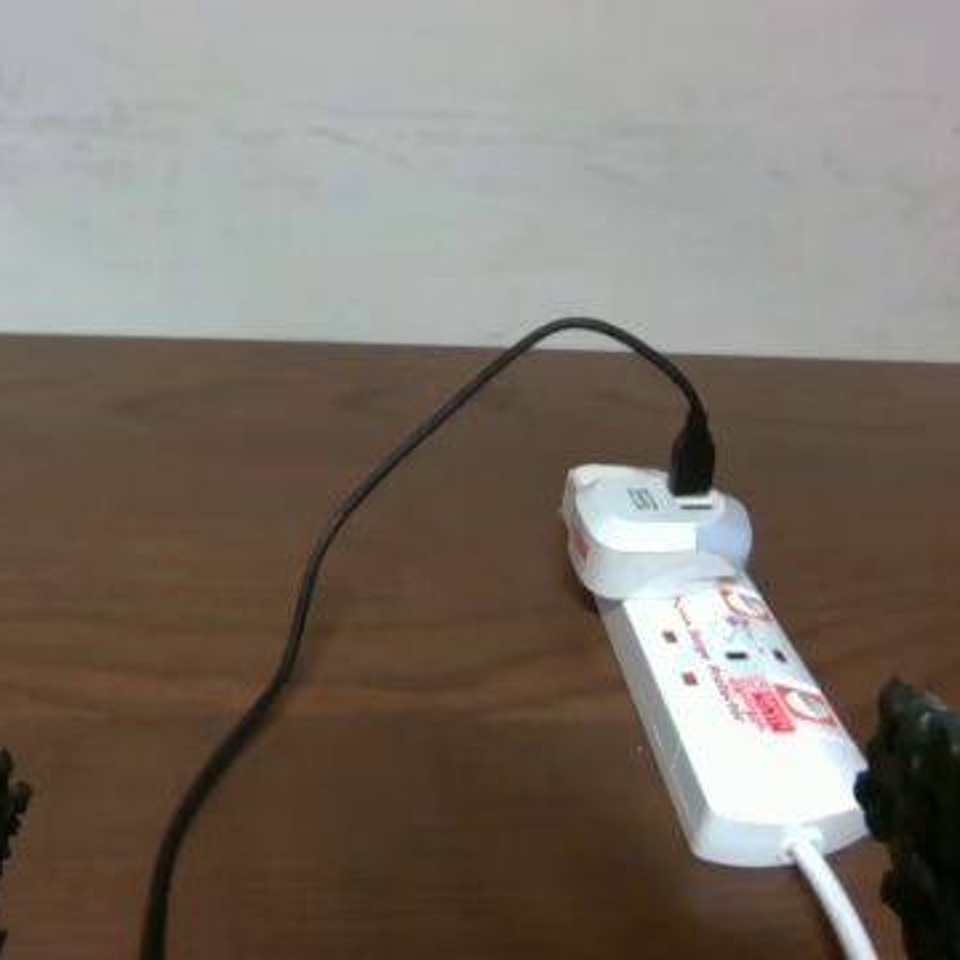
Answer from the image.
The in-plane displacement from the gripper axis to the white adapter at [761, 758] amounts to 11.4 cm right and 12.7 cm down.
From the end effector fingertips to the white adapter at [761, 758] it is 22.3 cm.
